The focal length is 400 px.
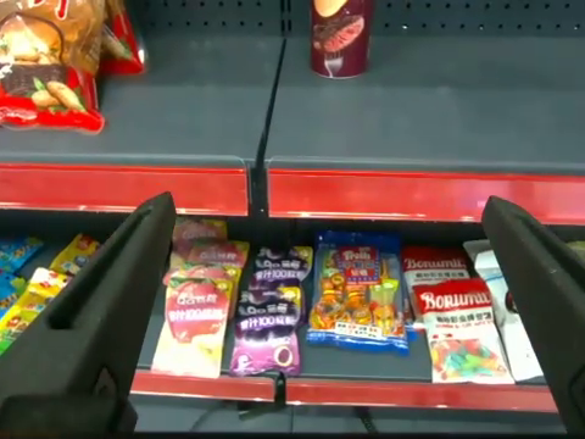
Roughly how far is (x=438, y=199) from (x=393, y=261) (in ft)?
1.321

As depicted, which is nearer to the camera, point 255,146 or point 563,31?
point 255,146

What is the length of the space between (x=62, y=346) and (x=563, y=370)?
106mm

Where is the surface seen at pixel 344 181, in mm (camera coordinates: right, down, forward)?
(41, -29, 312)

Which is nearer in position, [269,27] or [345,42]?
[345,42]

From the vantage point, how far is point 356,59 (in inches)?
16.60

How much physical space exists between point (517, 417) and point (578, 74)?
75.5 cm

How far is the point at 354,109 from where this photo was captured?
382mm

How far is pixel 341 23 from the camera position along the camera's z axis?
393 millimetres

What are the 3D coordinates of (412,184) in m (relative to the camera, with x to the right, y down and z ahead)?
(0.093, -0.026, 0.309)

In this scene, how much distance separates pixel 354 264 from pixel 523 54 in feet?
1.283

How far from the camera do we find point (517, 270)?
0.349 ft

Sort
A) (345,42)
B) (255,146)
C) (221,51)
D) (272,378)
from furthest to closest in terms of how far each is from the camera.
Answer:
(272,378)
(221,51)
(345,42)
(255,146)

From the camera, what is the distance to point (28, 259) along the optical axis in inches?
31.88

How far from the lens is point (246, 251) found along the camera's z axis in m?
0.724

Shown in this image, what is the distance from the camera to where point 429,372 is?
58.9 cm

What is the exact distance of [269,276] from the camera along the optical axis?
27.21 inches

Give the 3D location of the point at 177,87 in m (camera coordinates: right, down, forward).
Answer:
(-0.122, -0.140, 0.429)

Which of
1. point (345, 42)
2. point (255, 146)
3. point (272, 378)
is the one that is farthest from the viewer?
point (272, 378)

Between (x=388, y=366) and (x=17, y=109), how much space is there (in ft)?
1.835

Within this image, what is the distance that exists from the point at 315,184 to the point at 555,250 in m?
0.224

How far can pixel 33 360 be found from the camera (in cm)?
7.2

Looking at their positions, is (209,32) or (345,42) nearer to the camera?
(345,42)
